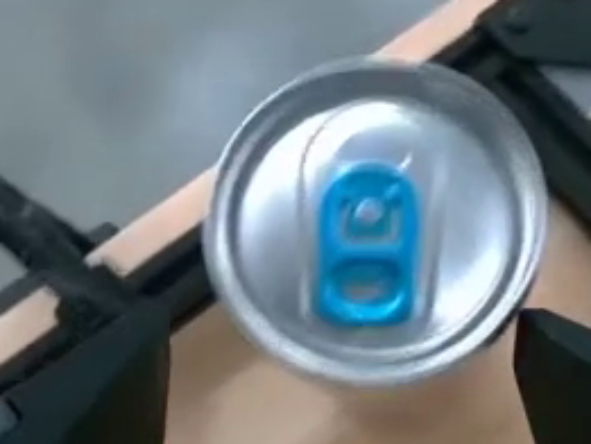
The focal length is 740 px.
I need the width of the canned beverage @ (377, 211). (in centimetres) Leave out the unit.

5.1

